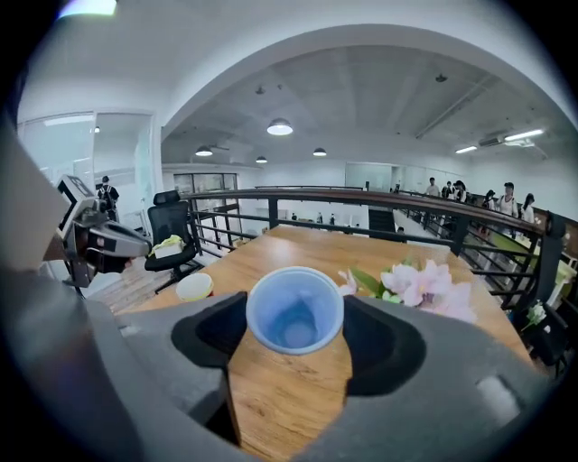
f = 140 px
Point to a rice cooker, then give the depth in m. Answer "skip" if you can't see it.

skip

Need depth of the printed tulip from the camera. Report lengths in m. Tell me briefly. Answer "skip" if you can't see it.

skip

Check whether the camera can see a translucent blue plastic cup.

Yes.

